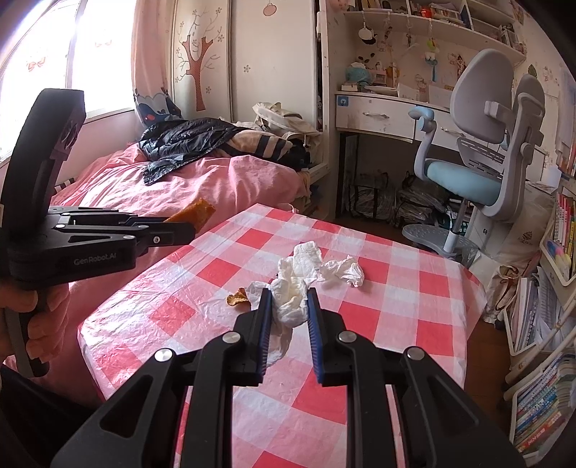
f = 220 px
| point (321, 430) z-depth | 15 centimetres |
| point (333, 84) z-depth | 87 centimetres |
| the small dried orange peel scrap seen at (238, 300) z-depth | 28 centimetres |
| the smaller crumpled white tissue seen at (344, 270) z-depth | 33 centimetres |
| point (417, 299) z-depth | 28 centimetres |
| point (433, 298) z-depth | 27 centimetres |
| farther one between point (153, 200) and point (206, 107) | point (206, 107) |
